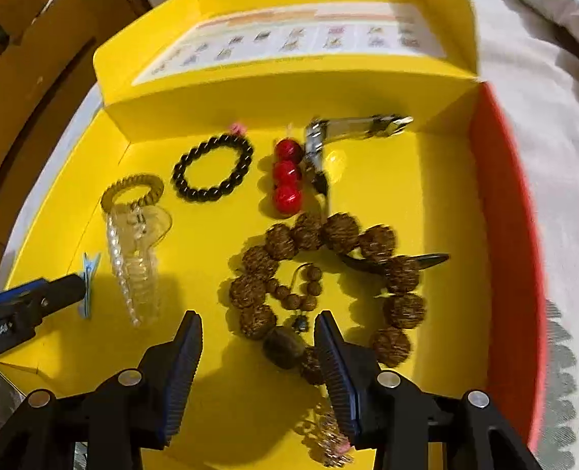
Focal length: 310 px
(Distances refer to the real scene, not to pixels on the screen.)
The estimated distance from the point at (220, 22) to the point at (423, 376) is 41.5 centimetres.
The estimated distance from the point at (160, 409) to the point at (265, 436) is 9.7 centimetres.
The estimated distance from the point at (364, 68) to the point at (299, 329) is 16.8 centimetres.
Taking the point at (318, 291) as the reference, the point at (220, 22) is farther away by 15.9 centimetres.
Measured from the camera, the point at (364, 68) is 18.7 centimetres away.
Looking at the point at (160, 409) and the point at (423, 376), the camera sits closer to the point at (160, 409).
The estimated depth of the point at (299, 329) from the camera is 15.5 centimetres.
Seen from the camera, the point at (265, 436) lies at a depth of 13.9 centimetres.
